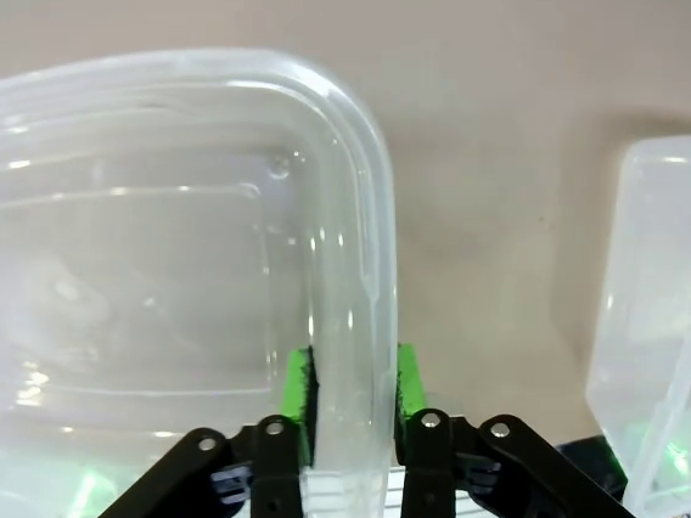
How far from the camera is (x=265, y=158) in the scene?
0.20 metres

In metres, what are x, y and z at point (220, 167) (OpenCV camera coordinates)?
(-0.057, -0.043, 0.196)

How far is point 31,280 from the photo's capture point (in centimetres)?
20.5

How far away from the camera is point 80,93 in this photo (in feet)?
0.58

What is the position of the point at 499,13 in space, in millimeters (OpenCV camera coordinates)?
(73, -118, 181)

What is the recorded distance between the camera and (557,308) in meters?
0.23

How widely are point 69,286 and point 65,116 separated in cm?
9.1

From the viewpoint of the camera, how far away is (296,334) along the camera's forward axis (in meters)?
0.22

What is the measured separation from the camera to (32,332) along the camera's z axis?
8.43 inches

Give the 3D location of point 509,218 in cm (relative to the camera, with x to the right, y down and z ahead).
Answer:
(8.2, -2.1, 21.2)

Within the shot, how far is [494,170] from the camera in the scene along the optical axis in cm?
20.4

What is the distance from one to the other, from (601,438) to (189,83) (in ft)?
1.12

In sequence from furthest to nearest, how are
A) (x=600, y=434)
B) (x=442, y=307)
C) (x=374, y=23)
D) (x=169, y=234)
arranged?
(x=600, y=434) > (x=442, y=307) > (x=169, y=234) > (x=374, y=23)

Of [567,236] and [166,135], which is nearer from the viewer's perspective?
[166,135]

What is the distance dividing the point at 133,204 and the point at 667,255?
306 mm

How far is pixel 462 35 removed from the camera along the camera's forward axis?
184 millimetres

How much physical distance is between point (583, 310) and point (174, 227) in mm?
227

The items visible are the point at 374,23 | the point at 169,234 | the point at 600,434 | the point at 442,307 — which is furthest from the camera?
the point at 600,434

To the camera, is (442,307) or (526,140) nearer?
(526,140)

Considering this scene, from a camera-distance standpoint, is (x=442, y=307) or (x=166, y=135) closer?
(x=166, y=135)

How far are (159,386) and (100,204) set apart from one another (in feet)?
0.35

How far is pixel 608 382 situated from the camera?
24.9 cm

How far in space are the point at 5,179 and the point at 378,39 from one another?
8.13 inches
